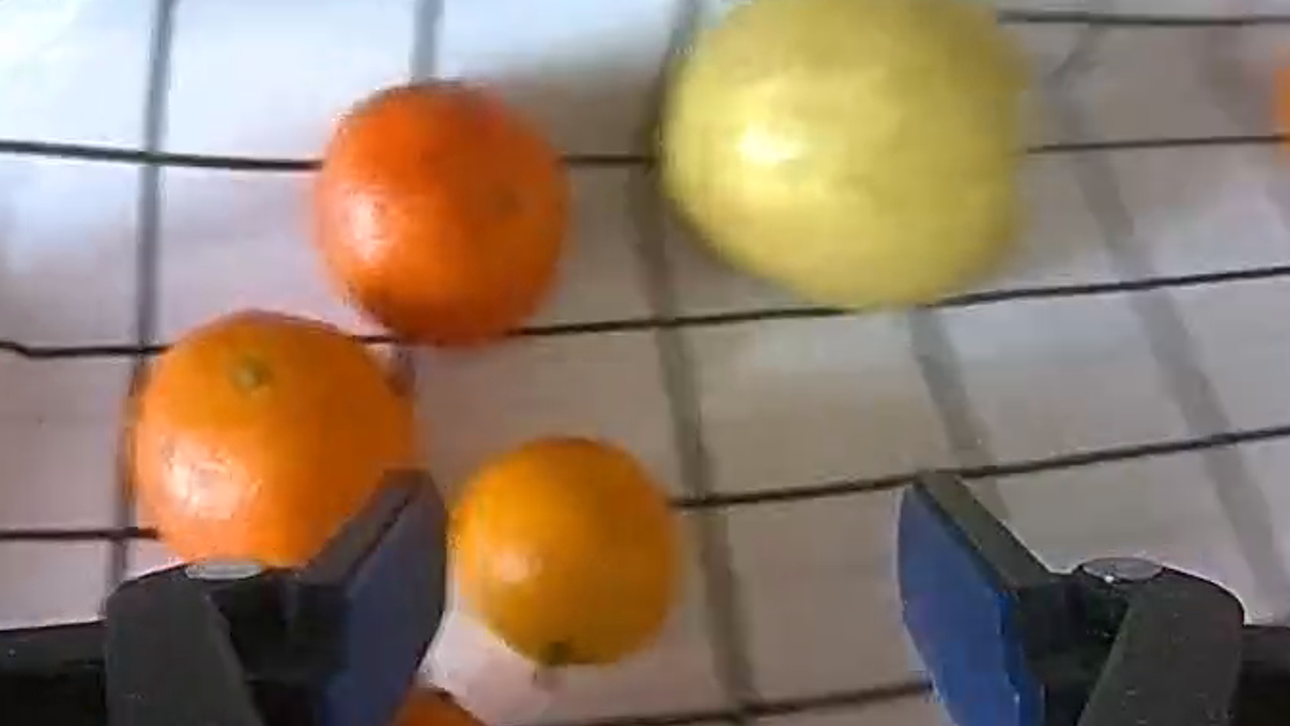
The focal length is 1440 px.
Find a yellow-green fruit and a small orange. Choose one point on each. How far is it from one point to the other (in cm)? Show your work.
Yellow-green fruit: pixel (846, 127), depth ≈ 23.0 cm
Small orange: pixel (271, 420), depth ≈ 19.7 cm
Offset in the image plane ≈ 9.5 cm
Depth offset = 23.0 − 19.7 = 3.3 cm
Total distance = √(offset in the image plane² + depth offset²) = √(9.5² + 3.3²) = 10.1 cm
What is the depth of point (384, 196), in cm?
22.7
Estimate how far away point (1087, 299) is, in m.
0.270
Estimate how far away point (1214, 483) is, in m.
0.239
